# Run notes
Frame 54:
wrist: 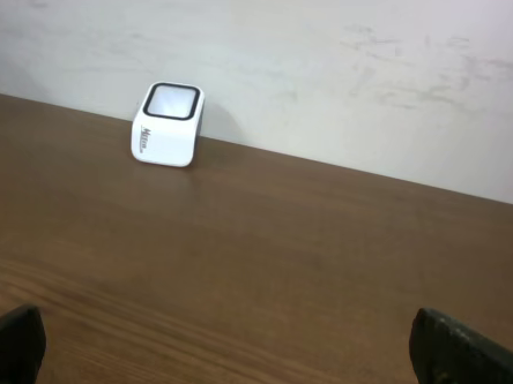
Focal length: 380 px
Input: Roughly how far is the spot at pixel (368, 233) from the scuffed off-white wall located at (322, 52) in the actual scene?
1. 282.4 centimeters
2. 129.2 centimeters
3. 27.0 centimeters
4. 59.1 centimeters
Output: 3
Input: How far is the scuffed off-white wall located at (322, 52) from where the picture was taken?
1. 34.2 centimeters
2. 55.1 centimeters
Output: 2
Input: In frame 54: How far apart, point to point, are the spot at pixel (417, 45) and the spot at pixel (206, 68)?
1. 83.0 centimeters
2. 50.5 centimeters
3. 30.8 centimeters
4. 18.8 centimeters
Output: 3
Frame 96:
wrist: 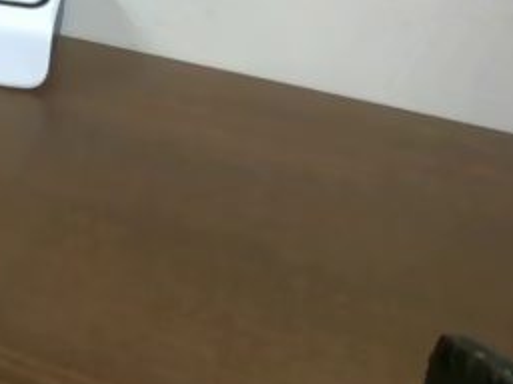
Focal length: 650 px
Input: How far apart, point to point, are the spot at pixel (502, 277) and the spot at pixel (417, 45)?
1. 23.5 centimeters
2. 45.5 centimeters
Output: 1
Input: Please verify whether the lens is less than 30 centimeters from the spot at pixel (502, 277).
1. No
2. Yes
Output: 1
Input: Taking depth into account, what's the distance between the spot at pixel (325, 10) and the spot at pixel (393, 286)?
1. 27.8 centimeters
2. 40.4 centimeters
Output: 1
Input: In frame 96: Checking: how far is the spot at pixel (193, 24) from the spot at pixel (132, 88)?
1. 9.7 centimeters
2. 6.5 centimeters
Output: 1
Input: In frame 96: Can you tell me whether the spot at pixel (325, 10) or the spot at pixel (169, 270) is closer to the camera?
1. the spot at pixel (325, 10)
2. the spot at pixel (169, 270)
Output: 2
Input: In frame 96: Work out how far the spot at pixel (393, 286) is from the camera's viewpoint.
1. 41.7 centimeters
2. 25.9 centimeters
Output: 1
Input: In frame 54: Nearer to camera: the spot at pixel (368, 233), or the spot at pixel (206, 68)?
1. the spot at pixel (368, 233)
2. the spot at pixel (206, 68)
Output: 1
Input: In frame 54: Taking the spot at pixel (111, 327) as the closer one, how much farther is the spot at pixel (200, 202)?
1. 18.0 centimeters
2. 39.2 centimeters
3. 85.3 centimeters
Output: 1
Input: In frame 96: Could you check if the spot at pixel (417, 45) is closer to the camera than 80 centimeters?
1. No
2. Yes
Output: 2
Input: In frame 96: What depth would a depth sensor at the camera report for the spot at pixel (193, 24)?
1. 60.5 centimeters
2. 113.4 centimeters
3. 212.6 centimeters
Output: 1
